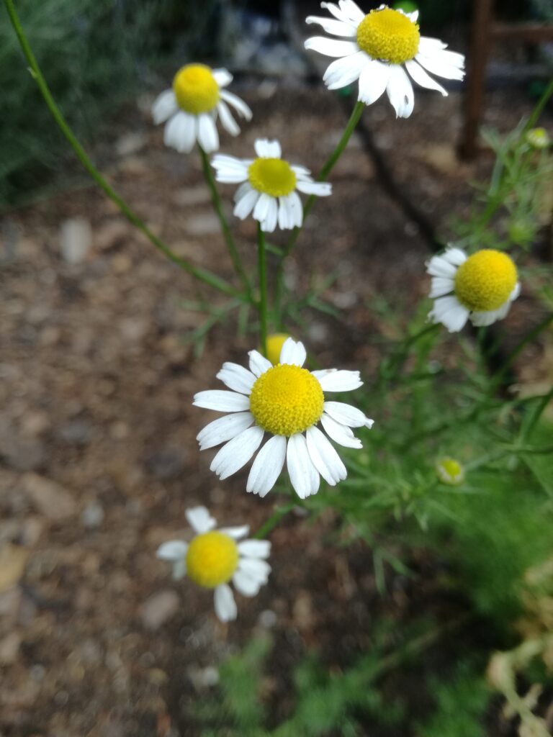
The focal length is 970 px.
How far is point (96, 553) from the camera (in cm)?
18.4
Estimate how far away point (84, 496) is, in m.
0.190
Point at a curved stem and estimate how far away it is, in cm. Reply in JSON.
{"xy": [224, 224], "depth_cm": 15.1}
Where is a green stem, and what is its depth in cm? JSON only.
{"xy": [313, 197], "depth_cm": 13.6}
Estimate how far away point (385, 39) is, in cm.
12.0
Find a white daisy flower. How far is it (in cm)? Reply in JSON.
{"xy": [282, 420], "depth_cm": 11.4}
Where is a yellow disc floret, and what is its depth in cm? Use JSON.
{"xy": [286, 400], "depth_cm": 11.3}
